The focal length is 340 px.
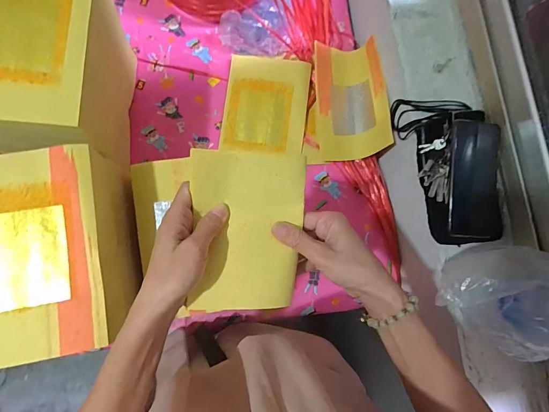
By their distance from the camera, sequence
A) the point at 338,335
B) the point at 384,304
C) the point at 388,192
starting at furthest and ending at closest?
the point at 338,335 → the point at 388,192 → the point at 384,304

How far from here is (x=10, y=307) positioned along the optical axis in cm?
36.3

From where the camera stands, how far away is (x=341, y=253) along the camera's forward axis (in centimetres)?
33.2

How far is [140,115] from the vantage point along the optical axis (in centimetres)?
64.1

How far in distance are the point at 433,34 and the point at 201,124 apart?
442mm

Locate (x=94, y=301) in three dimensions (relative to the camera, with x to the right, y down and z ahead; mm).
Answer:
(-198, 106, 373)

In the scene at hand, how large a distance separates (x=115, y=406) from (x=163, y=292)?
0.106 metres

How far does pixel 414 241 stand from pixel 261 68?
1.431 feet

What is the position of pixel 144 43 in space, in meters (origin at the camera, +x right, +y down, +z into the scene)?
(-0.257, -0.321, 0.668)

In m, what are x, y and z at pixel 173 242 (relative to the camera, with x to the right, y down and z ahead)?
(-0.090, 0.033, 0.303)

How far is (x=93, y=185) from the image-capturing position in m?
0.399

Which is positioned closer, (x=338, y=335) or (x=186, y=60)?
(x=186, y=60)

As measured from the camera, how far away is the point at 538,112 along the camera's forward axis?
458 mm

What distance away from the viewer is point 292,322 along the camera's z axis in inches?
46.14

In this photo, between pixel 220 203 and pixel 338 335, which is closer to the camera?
pixel 220 203

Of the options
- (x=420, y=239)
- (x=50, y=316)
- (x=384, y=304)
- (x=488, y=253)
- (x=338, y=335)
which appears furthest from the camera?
(x=338, y=335)

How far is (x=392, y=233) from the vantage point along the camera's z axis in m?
0.637

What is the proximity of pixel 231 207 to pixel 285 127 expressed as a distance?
1.167 feet

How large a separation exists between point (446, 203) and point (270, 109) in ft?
1.193

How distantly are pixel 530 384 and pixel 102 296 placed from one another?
0.604 metres

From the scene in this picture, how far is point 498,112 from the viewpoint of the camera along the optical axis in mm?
505

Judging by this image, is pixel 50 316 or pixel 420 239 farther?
pixel 420 239

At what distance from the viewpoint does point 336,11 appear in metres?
0.714
